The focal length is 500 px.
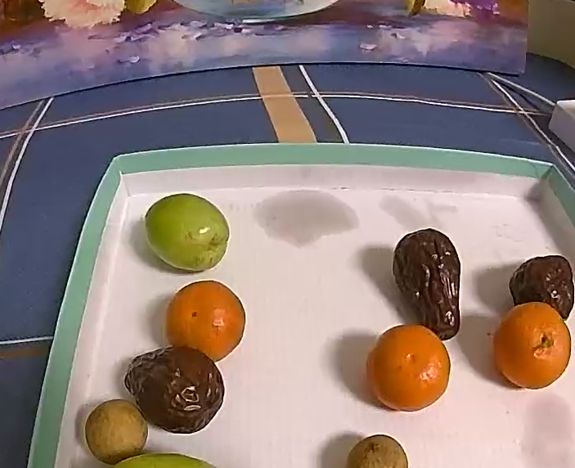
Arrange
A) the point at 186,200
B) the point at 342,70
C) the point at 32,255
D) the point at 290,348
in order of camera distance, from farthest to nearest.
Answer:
the point at 342,70
the point at 32,255
the point at 186,200
the point at 290,348

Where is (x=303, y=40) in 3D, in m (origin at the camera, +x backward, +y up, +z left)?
(-0.452, 0.184, -0.021)

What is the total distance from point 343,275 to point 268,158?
88mm

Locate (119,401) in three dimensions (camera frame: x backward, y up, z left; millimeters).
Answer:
(-181, -65, 66)

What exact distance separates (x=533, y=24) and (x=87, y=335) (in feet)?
2.06

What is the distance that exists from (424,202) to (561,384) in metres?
0.14

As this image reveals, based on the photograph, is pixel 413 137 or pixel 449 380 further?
pixel 413 137

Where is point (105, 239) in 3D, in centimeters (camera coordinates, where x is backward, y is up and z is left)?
(-26.4, -0.1, 9.9)

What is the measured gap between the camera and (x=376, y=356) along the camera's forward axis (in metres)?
0.20

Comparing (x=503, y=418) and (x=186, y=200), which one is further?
(x=186, y=200)

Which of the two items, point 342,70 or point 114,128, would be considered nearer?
point 114,128

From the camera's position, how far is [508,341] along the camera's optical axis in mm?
206

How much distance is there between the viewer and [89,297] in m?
0.23

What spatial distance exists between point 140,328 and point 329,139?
0.618 ft

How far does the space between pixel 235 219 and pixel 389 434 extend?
0.15m

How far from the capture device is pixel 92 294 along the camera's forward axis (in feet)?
0.76

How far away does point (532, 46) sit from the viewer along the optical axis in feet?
1.89

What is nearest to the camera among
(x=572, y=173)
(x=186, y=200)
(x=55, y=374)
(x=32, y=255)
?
(x=55, y=374)

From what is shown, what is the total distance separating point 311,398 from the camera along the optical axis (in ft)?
0.68

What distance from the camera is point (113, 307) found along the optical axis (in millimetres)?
240

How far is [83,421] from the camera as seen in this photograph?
19.0 cm

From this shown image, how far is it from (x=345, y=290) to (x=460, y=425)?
0.289 feet

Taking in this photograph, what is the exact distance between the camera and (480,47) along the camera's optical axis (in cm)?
47.4
